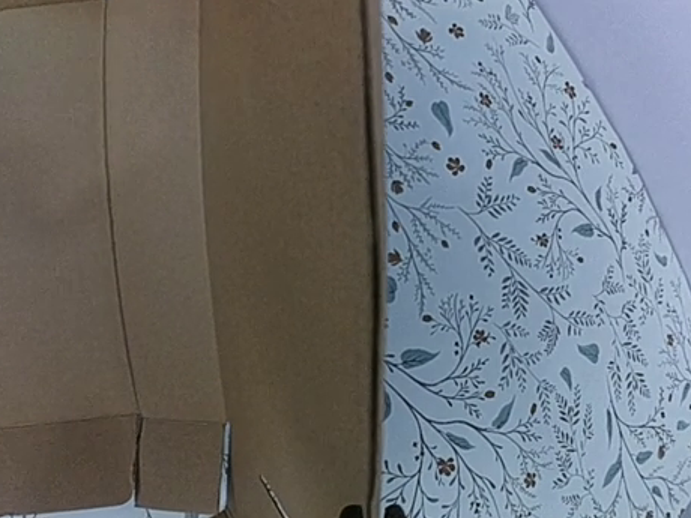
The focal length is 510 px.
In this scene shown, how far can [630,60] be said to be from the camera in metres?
0.450

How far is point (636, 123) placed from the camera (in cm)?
48.4

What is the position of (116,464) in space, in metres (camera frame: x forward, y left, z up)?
(0.262, 0.134, -0.119)

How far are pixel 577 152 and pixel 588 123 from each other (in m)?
0.045

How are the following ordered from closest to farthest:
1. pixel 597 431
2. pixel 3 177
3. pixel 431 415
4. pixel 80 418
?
pixel 3 177
pixel 80 418
pixel 431 415
pixel 597 431

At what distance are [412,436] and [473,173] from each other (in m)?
0.221

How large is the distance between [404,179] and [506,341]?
158 millimetres

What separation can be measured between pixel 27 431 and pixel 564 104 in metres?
0.545

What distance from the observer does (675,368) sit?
0.489 m

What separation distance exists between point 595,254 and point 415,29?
0.276 m

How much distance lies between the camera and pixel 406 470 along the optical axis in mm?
357

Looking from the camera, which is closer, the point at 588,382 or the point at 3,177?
the point at 3,177

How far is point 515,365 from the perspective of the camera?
1.334ft

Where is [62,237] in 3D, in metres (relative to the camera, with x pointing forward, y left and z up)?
(0.259, 0.159, 0.012)

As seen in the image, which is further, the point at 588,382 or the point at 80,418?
the point at 588,382

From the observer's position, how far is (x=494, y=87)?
1.476ft

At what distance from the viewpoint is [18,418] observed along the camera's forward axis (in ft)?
0.849

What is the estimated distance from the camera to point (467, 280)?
40.3cm

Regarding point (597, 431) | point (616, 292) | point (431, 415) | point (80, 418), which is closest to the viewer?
point (80, 418)

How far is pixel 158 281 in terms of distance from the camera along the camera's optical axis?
0.276m

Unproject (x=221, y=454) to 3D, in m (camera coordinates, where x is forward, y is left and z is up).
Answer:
(0.280, 0.073, -0.114)

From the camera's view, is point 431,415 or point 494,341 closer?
point 431,415

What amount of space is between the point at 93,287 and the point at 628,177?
52.5cm
